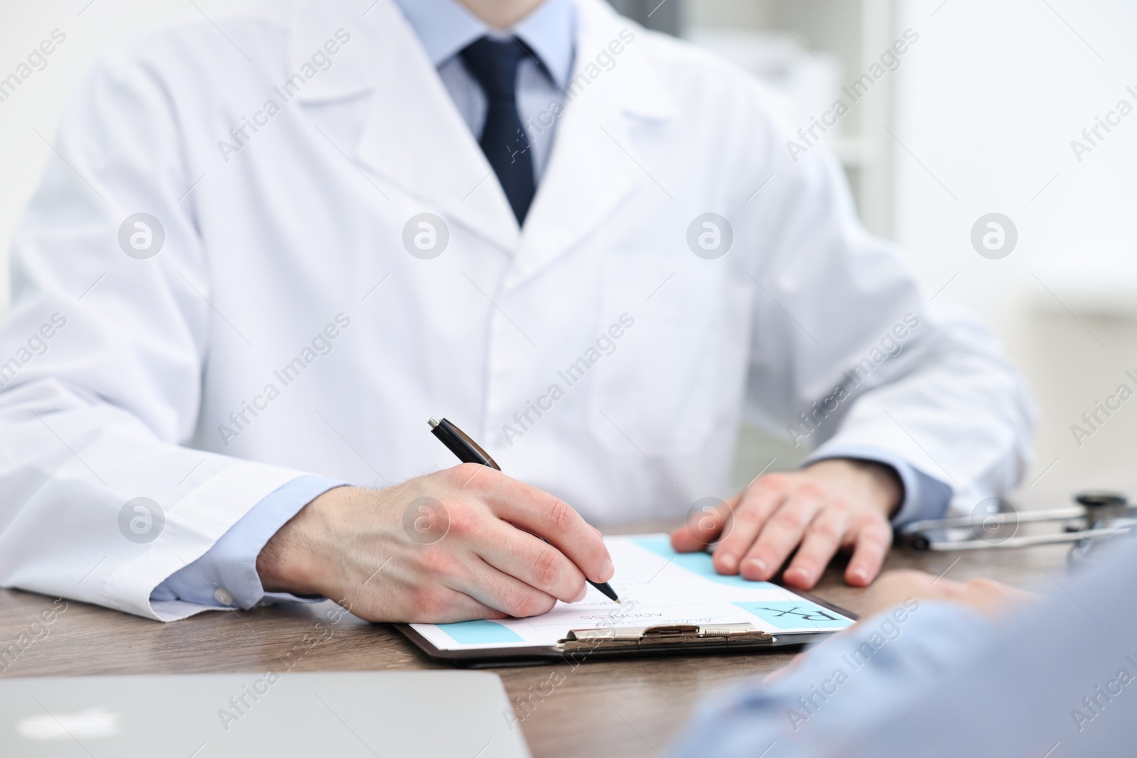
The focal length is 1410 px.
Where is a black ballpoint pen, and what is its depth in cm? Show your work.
Pixel: (482, 457)
Edge pixels: (432, 418), (619, 600)
Size in the image = √((619 - 432)² + (600 - 418)²) = 261 px
True size ≈ 13.5 cm
Depth = focal length · true size / size in the image = 1410 · 13.5 / 261 = 72.9 cm
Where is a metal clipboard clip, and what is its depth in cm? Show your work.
Pixel: (664, 636)
Edge pixels: (557, 641), (771, 634)
Size in the image = √((771 - 557)² + (641 - 634)²) = 214 px
True size ≈ 9.7 cm
Depth = focal length · true size / size in the image = 1410 · 9.7 / 214 = 63.9 cm
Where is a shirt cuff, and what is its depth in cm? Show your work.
Pixel: (241, 553)
Edge pixels: (185, 602), (327, 479)
Size in the image = √((327 - 185)² + (602 - 479)²) = 188 px
True size ≈ 9.8 cm
Depth = focal length · true size / size in the image = 1410 · 9.8 / 188 = 73.5 cm
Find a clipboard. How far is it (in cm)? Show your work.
Pixel: (630, 626)
Edge pixels: (408, 636), (852, 613)
Size in the image = √((852 - 408)² + (636 - 613)²) = 445 px
True size ≈ 21.2 cm
Depth = focal length · true size / size in the image = 1410 · 21.2 / 445 = 67.2 cm
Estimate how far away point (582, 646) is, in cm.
63.4
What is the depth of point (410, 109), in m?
1.04
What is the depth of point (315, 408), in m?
1.03
